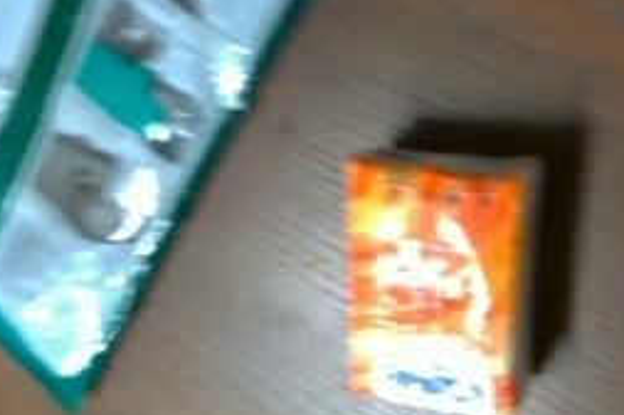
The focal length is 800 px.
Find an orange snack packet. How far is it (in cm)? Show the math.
Pixel: (437, 208)
Edge pixels: (433, 408), (444, 156)
Size in pixels = √((444 - 433)² + (408 - 156)²) = 252 px
Real size ≈ 7.4 cm
Distance = focal length × real size / size in pixels = 800 × 7.4 / 252 = 23.5 cm
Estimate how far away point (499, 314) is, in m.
0.22
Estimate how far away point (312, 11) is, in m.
0.25
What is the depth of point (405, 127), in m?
0.25
